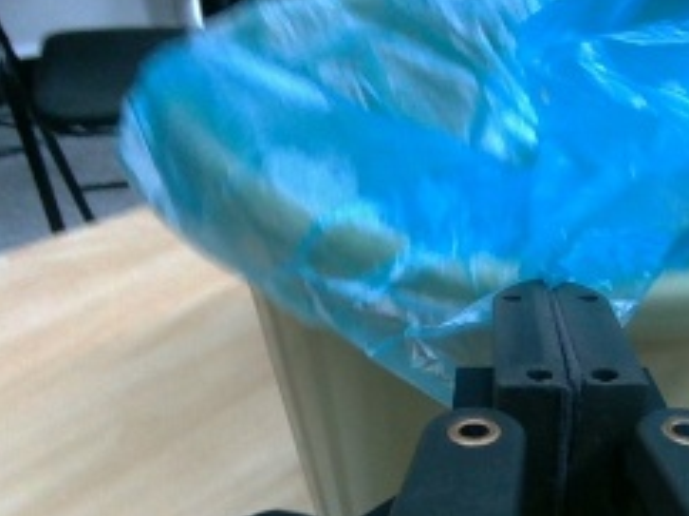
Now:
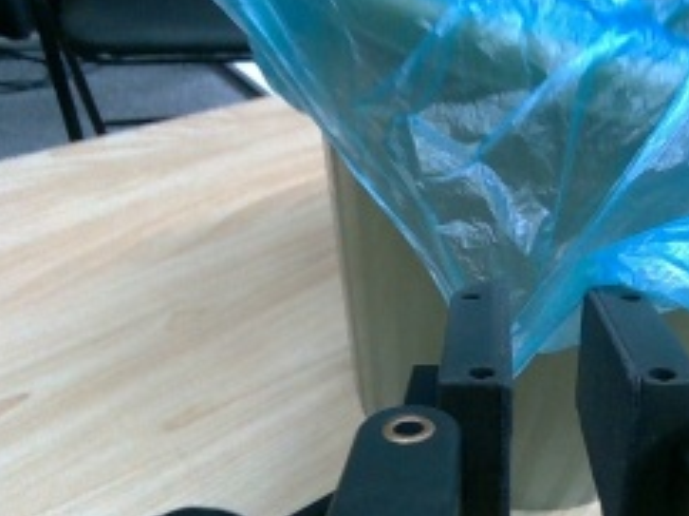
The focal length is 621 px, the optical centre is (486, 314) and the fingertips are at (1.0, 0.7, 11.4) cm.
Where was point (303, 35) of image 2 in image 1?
[209, 223]
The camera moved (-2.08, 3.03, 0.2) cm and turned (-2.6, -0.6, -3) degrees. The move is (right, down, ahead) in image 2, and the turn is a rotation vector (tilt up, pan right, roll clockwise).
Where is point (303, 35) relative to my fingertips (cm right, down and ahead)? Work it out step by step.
Same point in image 1: (209, 223)
Lens distortion: small
Without the rotation = (209, 223) rotated by (2.6, 0.6, 3) degrees = (220, 180)
Disparity in y = 180 - 35 = 145 px
Pixels from centre = 180 - 314 = -134 px
Depth = (focal length * move down - pixels from centre * move ahead) / disparity = (621 * 3.03 - (-134) * 0.2) / 145 = (1881.63 - (-26.8)) / 145 = 1908.43 / 145 = 13.2 cm
Right of the camera = (x - centre x) * depth / focal length = (303 - 486) * 13.2 / 621 = -3.9 cm
Down from the camera = (y - centre y) * depth / focal length = (35 - 314) * 13.2 / 621 = -5.9 cm
From the fingertips = (right, down, depth) - fingertips = (-3.9, -5.9, 13.2) - (1.0, 0.7, 11.4) = (-4.9, -6.6, 1.8) cm
Would closing now pinch that exact spot? no
